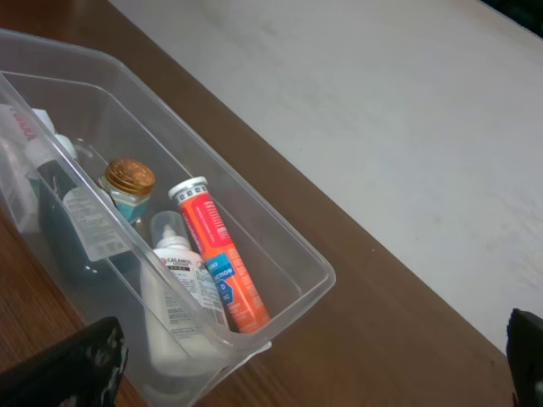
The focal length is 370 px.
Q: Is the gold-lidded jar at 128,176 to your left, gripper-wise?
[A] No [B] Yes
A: B
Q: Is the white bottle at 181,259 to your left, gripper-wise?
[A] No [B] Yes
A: B
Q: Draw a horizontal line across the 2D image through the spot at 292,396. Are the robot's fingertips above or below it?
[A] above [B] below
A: A
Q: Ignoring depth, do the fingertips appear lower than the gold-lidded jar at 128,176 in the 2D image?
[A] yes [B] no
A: A
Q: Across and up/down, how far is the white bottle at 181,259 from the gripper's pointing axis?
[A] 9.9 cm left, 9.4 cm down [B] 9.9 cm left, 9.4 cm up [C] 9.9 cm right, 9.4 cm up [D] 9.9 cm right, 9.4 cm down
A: A
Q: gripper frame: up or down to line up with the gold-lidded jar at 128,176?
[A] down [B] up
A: A
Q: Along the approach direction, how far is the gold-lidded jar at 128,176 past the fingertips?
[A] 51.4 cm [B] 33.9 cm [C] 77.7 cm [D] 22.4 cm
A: D
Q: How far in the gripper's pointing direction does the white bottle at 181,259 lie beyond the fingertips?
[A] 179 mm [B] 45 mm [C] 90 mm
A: A
